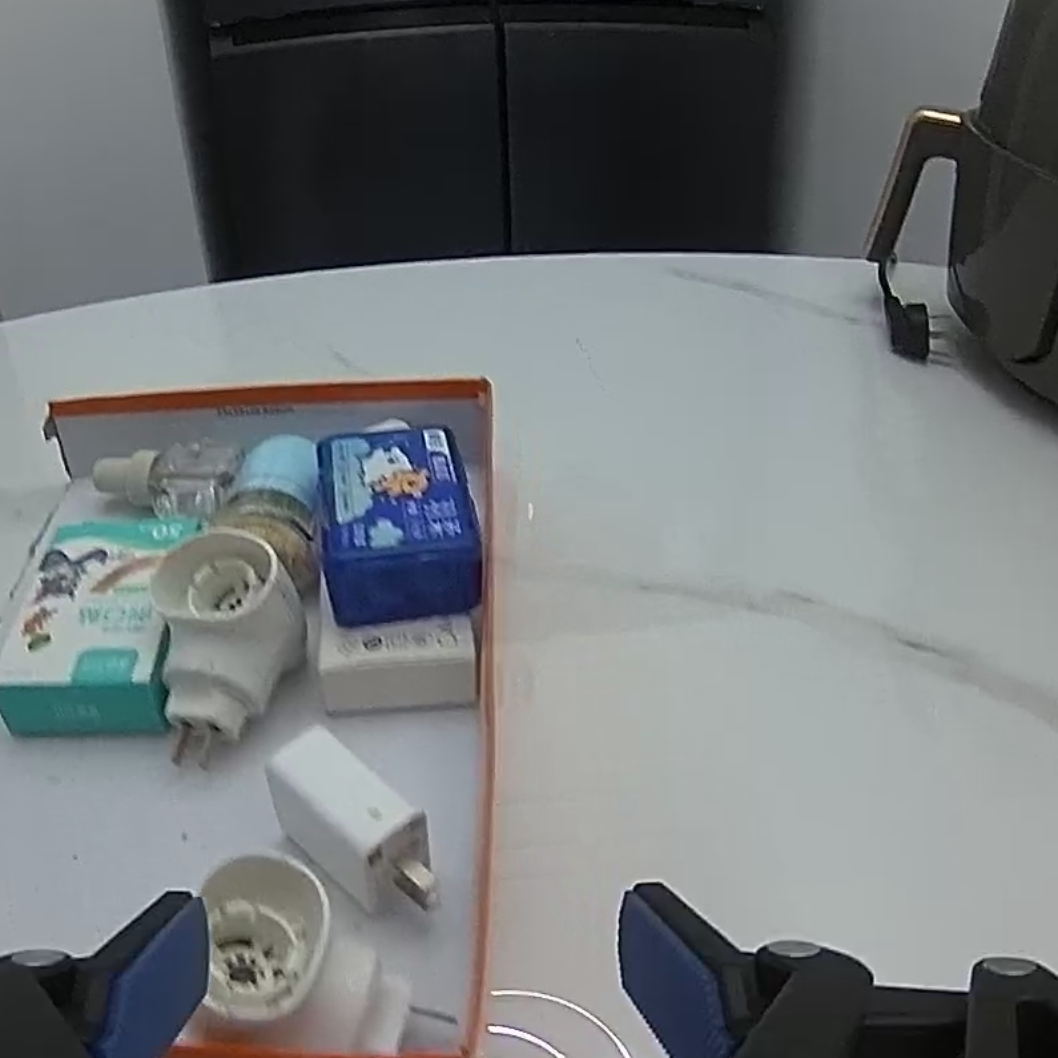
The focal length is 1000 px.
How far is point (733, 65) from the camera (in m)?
1.21
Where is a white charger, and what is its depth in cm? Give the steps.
Pixel: (348, 813)
Edges: (272, 755), (433, 895)
Size in pixels = √((433 - 272)² + (895 - 755)²) = 213 px
Real size ≈ 6.8 cm
Distance = focal length · real size / size in pixels = 1000 · 6.8 / 213 = 31.9 cm
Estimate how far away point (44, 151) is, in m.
1.22
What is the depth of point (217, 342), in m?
0.62
